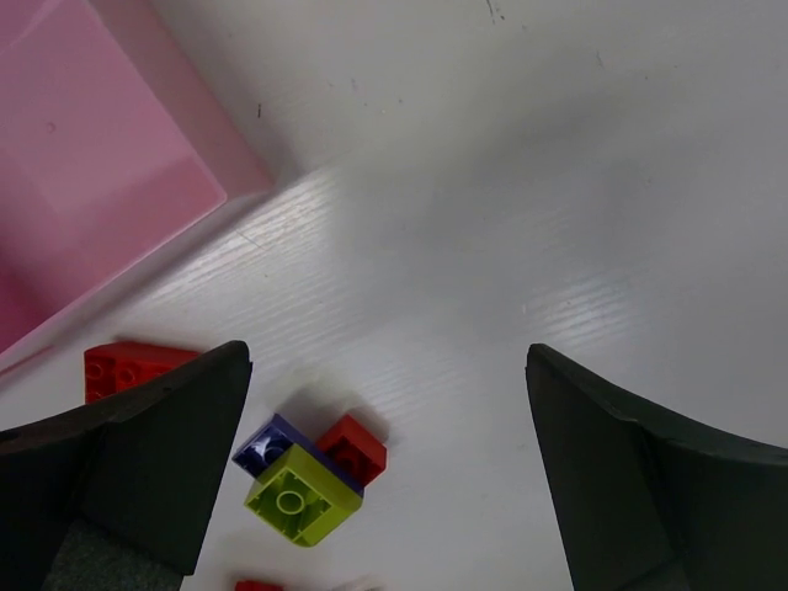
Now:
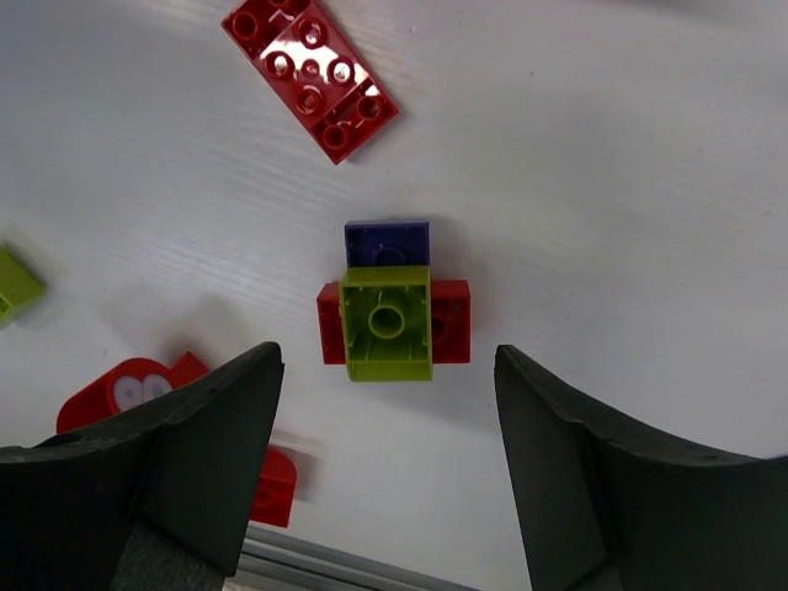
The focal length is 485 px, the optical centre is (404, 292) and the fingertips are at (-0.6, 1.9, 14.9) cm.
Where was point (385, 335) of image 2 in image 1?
[292, 511]
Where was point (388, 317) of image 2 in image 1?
[294, 499]
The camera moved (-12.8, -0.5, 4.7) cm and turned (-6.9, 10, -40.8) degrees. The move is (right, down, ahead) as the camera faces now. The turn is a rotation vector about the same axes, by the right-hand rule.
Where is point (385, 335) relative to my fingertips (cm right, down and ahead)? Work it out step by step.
In image 1: (292, 511)
Lens distortion: small
With the camera's turn undone = (292, 511) rotated by (6.9, -10, 40.8) degrees = (106, 304)
Shift in x = 106 - 385 = -279 px
Pixels from centre = 106 - 404 = -298 px
Depth = (focal length * move right - pixels from centre * move ahead) / shift = (485 * (-12.8) - (-298) * 4.7) / (-279) = (-6208 - (-1400.6)) / (-279) = -4807.4 / (-279) = 17.2 cm
Right of the camera = (x - centre x) * depth / focal length = (385 - 404) * 17.2 / 485 = -0.7 cm
Down from the camera = (y - centre y) * depth / focal length = (335 - 292) * 17.2 / 485 = 1.5 cm
From the fingertips = (right, down, depth) - fingertips = (-0.7, 1.5, 17.2) - (-0.6, 1.9, 14.9) = (-0.1, -0.4, 2.3) cm
Between the fingers? no
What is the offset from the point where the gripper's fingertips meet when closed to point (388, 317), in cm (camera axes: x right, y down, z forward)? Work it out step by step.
In image 1: (294, 499)
Lens distortion: small
With the camera's turn undone = (294, 499) rotated by (6.9, -10, 40.8) degrees = (116, 295)
Shift in x = 116 - 388 = -272 px
Pixels from centre = 116 - 404 = -288 px
Depth = (focal length * move right - pixels from centre * move ahead) / shift = (485 * (-12.8) - (-288) * 4.7) / (-272) = (-6208 - (-1353.6)) / (-272) = -4854.4 / (-272) = 17.8 cm
Right of the camera = (x - centre x) * depth / focal length = (388 - 404) * 17.8 / 485 = -0.6 cm
Down from the camera = (y - centre y) * depth / focal length = (317 - 292) * 17.8 / 485 = 0.9 cm
From the fingertips = (right, down, depth) - fingertips = (-0.6, 0.9, 17.8) - (-0.6, 1.9, 14.9) = (0.0, -1.0, 2.9) cm
Between the fingers? no
